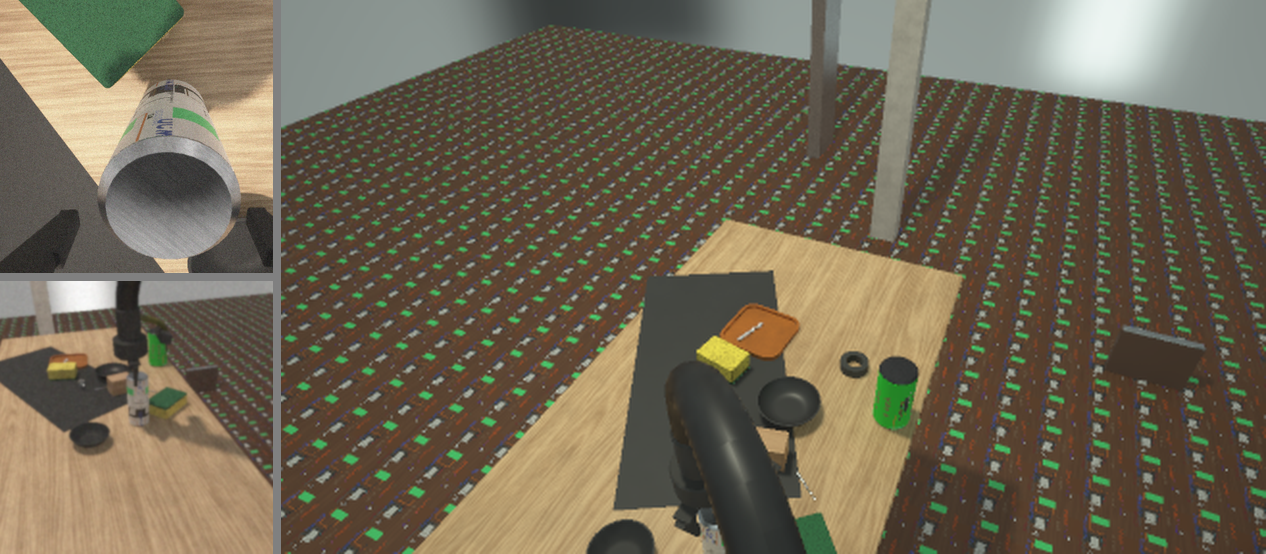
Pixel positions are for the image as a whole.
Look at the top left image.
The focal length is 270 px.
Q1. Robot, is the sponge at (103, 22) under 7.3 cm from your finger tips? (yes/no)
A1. no

